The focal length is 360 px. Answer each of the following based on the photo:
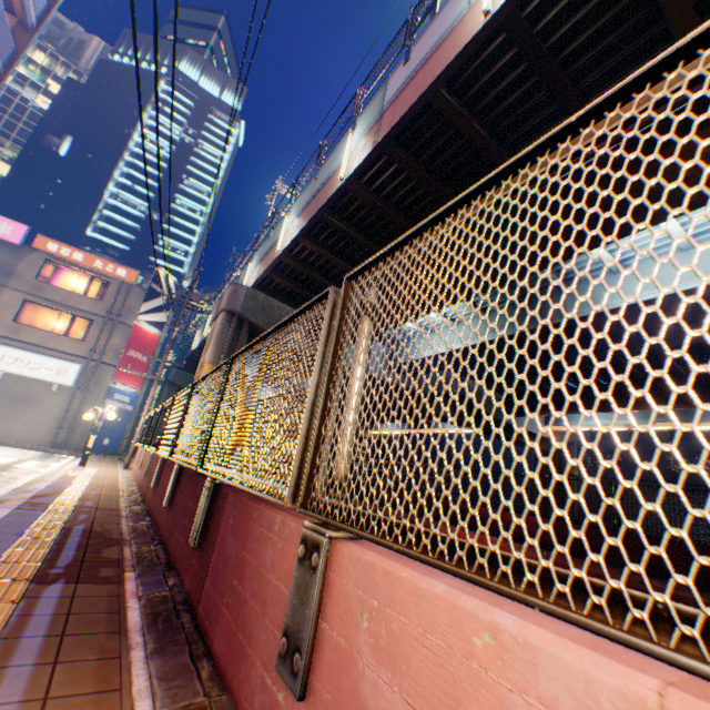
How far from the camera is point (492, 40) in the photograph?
22.8 ft

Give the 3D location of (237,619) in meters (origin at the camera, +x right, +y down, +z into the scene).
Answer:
(-0.72, 1.62, 2.17)

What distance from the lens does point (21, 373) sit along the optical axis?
2127 cm

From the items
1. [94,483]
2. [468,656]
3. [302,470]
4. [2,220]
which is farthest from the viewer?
[2,220]

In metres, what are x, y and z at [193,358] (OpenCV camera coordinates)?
(-15.33, 0.37, 33.72)

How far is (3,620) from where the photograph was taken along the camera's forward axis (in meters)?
2.36

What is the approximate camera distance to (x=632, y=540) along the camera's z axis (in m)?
9.12

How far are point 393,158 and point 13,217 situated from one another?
57614 millimetres

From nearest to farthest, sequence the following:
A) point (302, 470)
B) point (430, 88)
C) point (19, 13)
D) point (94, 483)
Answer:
point (302, 470)
point (430, 88)
point (94, 483)
point (19, 13)

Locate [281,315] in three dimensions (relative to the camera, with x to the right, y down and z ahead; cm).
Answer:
(-379, -202, 1822)

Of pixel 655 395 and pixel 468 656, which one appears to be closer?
pixel 468 656

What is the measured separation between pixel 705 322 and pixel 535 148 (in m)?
0.69

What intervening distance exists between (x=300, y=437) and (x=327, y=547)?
0.50 m

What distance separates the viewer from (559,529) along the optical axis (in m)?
10.6

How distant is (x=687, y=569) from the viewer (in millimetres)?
8164

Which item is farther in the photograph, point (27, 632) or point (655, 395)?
point (655, 395)

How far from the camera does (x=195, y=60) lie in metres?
62.5

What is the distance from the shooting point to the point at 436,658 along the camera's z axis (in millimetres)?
1023

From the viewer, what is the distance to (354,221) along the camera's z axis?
12.2m

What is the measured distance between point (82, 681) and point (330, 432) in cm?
201

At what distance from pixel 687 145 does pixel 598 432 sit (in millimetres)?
8846

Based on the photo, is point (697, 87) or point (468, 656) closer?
point (468, 656)

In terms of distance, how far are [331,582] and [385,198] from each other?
11339mm
